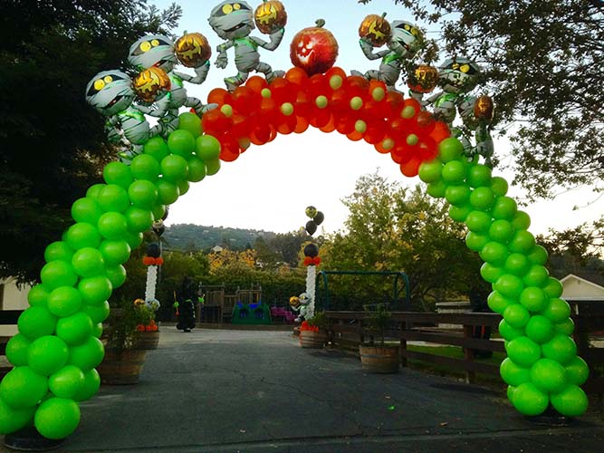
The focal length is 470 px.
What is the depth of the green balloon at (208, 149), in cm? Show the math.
Edges: (206, 134), (206, 162)
Physical size ≈ 32.3 cm
Size in pixels = 162 - 134 = 28 px
Depth = focal length * physical size / size in pixels = 470 * 32.3 / 28 = 542.2 cm
